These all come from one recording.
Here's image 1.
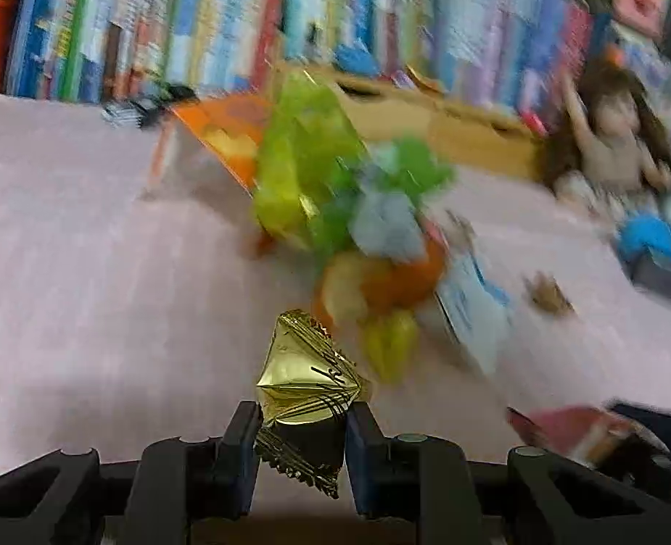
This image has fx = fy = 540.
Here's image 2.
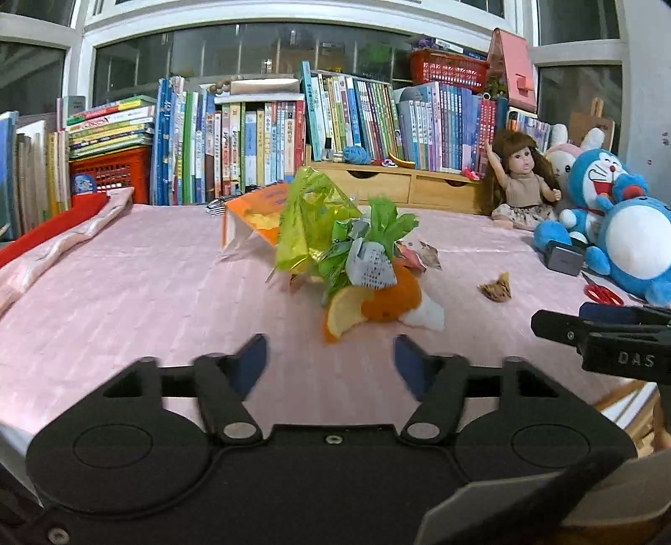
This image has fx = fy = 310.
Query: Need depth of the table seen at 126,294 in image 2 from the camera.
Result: 284 mm
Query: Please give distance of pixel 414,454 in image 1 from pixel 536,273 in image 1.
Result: 411 mm
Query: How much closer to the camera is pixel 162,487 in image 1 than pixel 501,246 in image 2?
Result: 423 mm
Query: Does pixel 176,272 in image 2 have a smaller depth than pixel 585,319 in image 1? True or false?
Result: true
